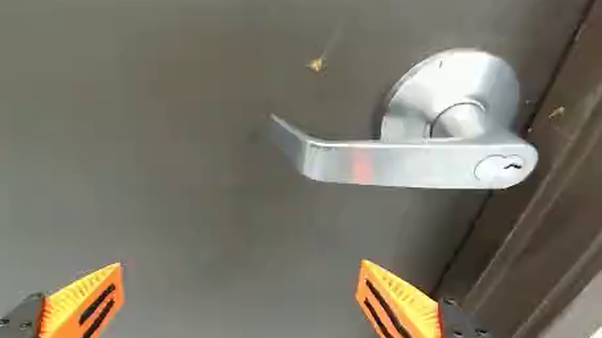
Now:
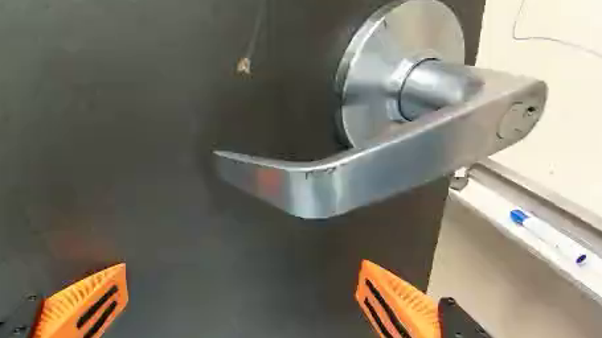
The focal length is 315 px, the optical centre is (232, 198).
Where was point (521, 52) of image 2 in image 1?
hidden
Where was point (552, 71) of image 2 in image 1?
hidden
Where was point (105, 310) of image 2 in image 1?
on the gripper
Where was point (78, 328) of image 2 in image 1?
on the gripper
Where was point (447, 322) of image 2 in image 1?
on the gripper
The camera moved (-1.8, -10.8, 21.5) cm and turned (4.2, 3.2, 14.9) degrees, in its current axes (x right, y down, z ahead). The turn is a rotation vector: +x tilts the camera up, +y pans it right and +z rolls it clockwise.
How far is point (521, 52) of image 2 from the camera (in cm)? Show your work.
In image 1: hidden, so can't triangulate
Depth by eye ≈ 50.3 cm
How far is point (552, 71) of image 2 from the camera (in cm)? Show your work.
In image 1: hidden, so can't triangulate
Depth by eye ≈ 46.6 cm
